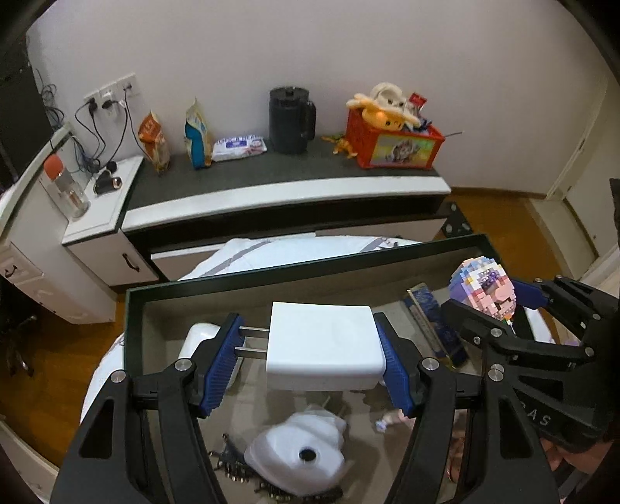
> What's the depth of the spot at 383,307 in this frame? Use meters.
I'd estimate 0.181 m.
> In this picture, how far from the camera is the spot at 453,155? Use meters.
Depth: 1.075 m.
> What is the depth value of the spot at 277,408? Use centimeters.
Looks like 13.7 cm.
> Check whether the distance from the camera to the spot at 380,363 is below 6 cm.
No
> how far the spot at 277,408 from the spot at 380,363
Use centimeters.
About 9.2 cm apart.
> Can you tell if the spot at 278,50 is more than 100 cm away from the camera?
No
